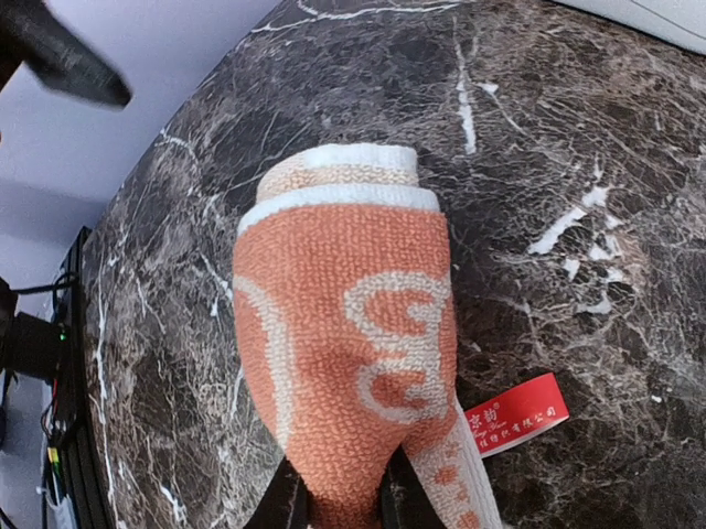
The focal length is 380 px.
Checking the spot at pixel (23, 342) against the spot at pixel (330, 438), the farther from the camera turns out to be the spot at pixel (23, 342).
Measured point to point, the spot at pixel (330, 438) and the spot at pixel (215, 96) are thirty-seven centimetres apart.
The camera is separated from the spot at pixel (368, 87) by twenty-one centimetres.
The range from the camera to the spot at pixel (47, 471) is twenty-seven centimetres.
The estimated depth of the spot at pixel (180, 53) from the camera is forty centimetres.
In camera coordinates, the spot at pixel (215, 96) has a depth of thirty-four centimetres.
